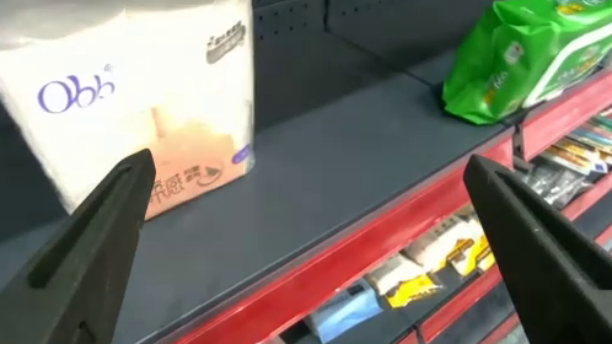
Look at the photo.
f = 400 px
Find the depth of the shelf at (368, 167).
0.373 m
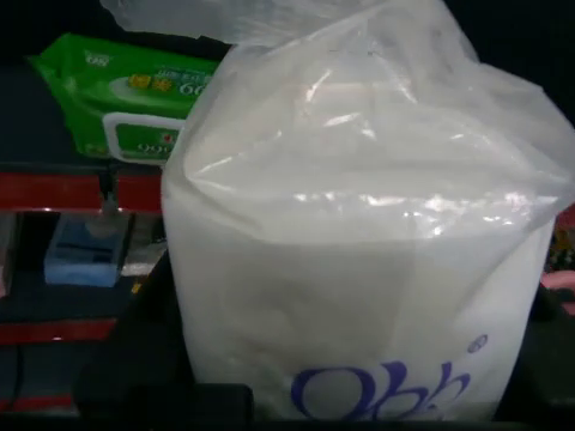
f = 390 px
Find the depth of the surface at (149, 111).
0.315 m
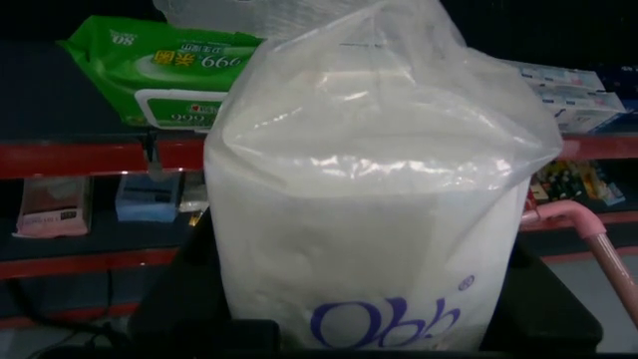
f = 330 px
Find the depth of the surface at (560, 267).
1.157 m
